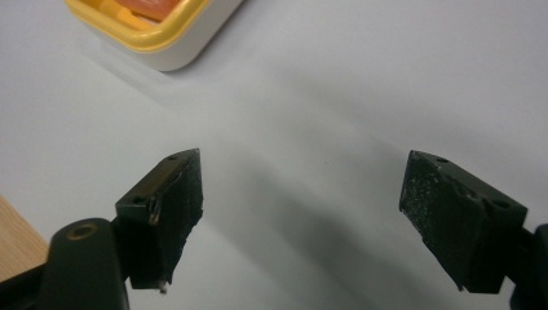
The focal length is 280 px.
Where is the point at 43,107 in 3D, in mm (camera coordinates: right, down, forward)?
(-159, -32, 192)

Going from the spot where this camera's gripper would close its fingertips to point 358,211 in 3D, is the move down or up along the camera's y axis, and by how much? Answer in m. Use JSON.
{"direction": "down", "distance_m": 0.021}

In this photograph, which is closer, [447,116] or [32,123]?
[447,116]

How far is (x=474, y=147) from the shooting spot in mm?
136

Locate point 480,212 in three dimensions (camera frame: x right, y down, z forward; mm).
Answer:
(47, 13, 63)

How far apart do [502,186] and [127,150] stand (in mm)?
199

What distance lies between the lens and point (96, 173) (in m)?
0.17

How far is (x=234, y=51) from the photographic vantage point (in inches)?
7.06

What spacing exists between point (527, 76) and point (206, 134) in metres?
0.17

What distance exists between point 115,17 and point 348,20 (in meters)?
0.15

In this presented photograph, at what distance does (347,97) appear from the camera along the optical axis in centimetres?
15.6

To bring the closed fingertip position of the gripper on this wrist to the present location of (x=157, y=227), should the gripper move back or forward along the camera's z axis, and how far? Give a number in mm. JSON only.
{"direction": "back", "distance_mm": 47}

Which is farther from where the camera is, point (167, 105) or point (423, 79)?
point (167, 105)

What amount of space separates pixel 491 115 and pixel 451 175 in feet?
0.31

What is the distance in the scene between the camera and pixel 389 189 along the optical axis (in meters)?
0.14

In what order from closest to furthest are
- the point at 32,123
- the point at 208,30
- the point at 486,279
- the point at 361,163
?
1. the point at 486,279
2. the point at 361,163
3. the point at 208,30
4. the point at 32,123

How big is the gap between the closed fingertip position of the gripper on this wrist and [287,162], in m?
0.04

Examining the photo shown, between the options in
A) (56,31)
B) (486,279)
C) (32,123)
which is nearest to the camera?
(486,279)

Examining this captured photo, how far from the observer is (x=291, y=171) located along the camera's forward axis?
0.15 meters

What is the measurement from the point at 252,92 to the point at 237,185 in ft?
0.19

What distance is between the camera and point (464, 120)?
141 mm

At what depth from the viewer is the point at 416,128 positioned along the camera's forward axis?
14.4 cm

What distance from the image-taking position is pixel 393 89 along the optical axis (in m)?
0.15

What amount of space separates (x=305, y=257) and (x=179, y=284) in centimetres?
6.5

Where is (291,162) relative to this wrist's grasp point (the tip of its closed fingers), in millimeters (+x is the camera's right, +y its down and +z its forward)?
(1, -3, 37)

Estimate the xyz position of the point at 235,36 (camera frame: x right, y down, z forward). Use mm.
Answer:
(-25, -77, 183)
